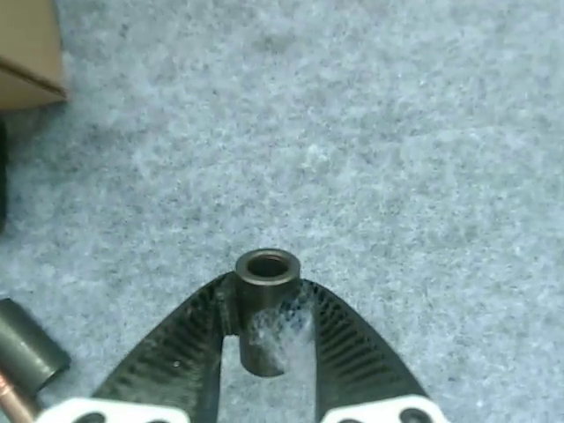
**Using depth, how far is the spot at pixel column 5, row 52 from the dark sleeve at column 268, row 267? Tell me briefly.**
It comes to 97 millimeters.

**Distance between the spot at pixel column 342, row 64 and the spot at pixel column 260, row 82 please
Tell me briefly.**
Best guess: 31 millimeters.

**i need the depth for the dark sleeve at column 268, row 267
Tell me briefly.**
That's 118 millimeters.

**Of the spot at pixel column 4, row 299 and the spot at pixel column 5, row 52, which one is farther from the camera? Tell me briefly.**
Looks like the spot at pixel column 4, row 299.

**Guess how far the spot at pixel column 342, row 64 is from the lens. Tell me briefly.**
About 146 millimeters.

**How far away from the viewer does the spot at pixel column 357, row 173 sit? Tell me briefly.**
Around 148 millimeters.

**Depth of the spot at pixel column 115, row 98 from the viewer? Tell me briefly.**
Estimated at 148 millimeters.

